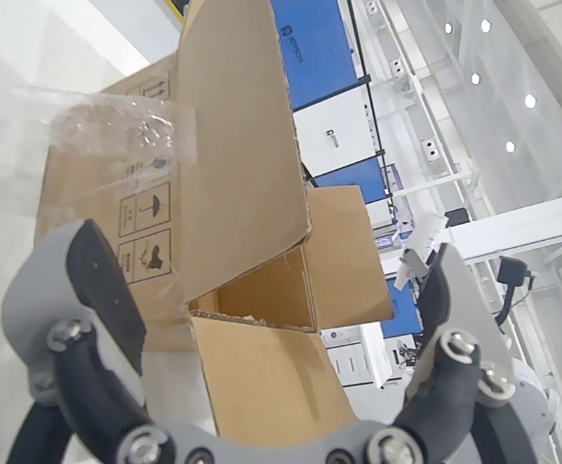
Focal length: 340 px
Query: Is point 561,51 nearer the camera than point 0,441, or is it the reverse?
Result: Point 0,441 is closer.
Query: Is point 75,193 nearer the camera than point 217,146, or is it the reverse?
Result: Point 217,146 is closer.
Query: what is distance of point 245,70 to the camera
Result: Roughly 21.0 cm.
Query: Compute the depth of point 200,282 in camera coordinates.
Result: 20.3 cm from the camera.
